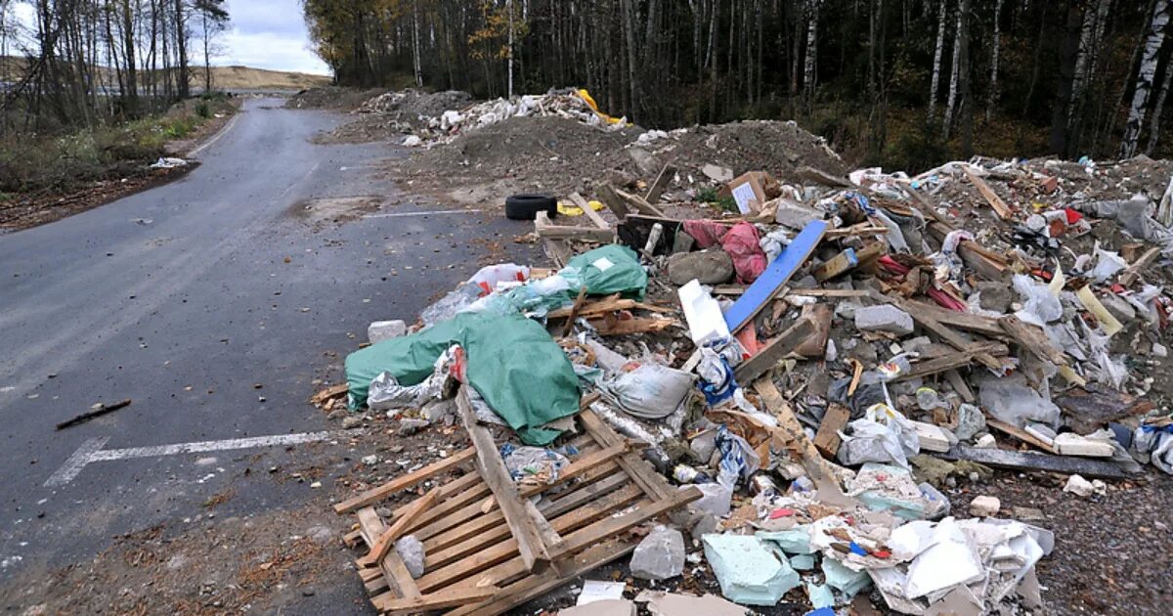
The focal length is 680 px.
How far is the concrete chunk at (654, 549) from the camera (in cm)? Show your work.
Edges: (631, 556), (686, 556)
Physical size: about 27.8 cm
Apparent size = 686 - 631 = 55 px
Depth = focal length * physical size / apparent size = 680 * 27.8 / 55 = 343.7 cm
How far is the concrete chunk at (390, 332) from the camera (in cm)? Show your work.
Edges: (367, 335), (406, 323)
Physical size: about 36.8 cm
Apparent size = sqrt((406 - 367)^2 + (335 - 323)^2) = 41 px
Depth = focal length * physical size / apparent size = 680 * 36.8 / 41 = 610.3 cm
